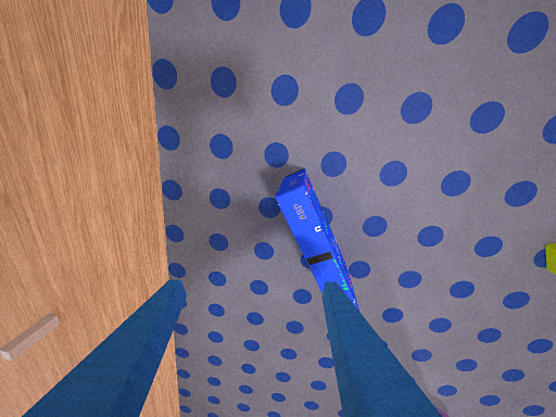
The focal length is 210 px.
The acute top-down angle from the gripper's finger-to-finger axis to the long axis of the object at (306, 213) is 63 deg.
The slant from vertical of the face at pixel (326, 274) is 90 deg.
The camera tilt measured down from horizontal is 67 deg.
